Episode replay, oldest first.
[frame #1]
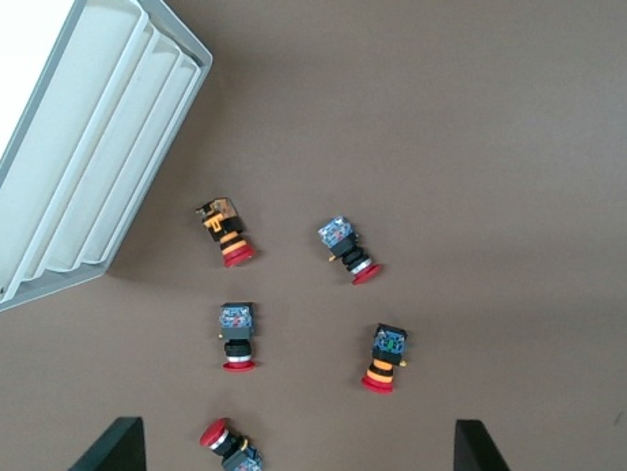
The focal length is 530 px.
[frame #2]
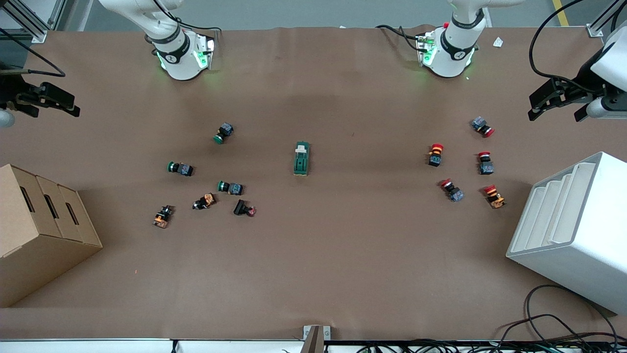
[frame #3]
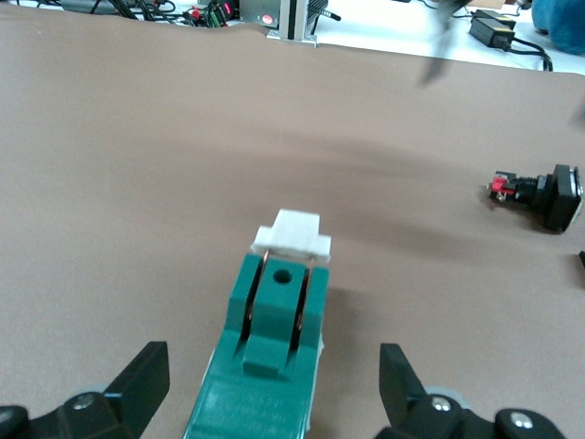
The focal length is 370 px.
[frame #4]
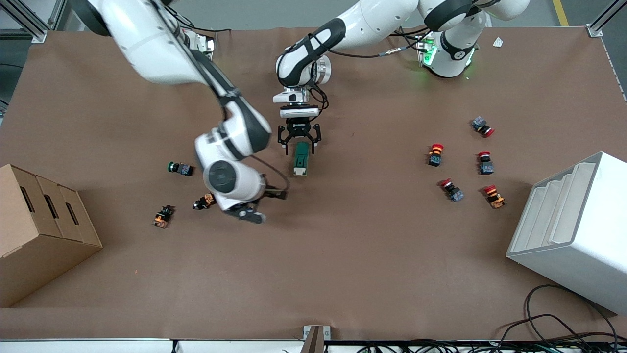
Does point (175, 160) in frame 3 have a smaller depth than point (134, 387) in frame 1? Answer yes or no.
yes

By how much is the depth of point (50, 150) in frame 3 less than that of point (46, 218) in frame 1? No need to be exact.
12 cm

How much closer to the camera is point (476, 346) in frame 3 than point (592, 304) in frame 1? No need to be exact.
42 cm

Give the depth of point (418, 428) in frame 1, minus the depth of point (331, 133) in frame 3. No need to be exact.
27 cm

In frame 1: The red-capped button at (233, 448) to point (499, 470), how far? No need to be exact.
about 57 cm

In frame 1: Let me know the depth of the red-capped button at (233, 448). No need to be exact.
about 63 cm

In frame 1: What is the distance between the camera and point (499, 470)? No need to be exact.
about 12 cm

